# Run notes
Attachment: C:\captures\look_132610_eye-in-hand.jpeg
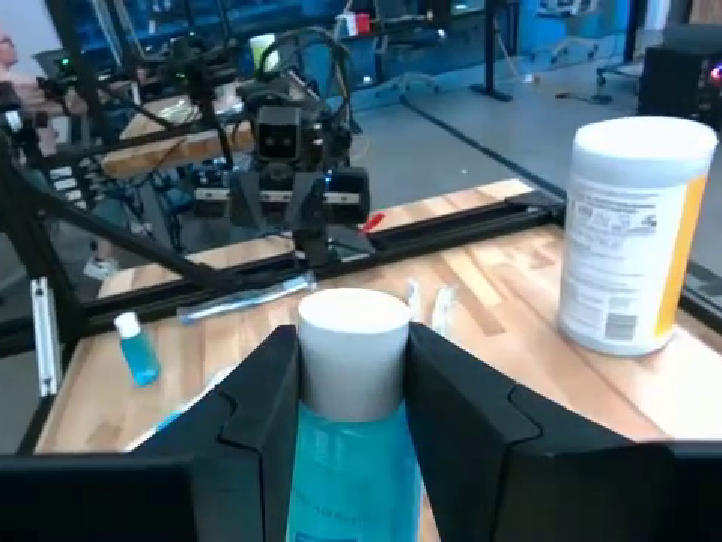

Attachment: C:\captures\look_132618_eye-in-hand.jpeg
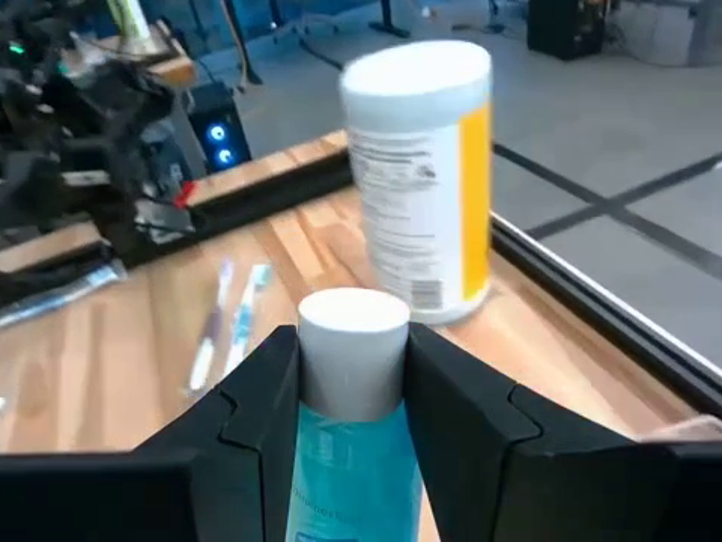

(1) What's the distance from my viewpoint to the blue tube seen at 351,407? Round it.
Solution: 10 centimeters
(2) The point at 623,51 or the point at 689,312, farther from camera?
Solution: The point at 623,51
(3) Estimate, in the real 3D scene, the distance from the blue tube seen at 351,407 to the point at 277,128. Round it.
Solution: 323 centimeters
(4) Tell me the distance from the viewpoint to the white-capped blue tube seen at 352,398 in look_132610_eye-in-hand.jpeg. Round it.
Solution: 10 centimeters
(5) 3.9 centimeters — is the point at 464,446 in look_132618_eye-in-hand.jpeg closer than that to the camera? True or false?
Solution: False
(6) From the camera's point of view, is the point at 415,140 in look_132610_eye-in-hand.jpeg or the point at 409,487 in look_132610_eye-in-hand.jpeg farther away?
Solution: The point at 415,140 in look_132610_eye-in-hand.jpeg
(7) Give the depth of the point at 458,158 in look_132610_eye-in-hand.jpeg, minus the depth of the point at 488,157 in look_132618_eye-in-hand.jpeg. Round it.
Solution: 301 centimeters
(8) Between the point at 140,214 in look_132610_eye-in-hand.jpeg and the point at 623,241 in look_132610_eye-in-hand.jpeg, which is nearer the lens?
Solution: The point at 623,241 in look_132610_eye-in-hand.jpeg
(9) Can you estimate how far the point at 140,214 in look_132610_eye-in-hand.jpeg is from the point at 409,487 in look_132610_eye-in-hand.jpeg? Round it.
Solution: 183 centimeters
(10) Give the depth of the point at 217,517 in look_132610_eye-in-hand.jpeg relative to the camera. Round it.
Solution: 4 centimeters
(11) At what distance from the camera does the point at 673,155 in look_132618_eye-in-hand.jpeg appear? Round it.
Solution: 216 centimeters
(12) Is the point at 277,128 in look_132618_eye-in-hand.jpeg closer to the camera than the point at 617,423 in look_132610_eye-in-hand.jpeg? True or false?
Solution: False
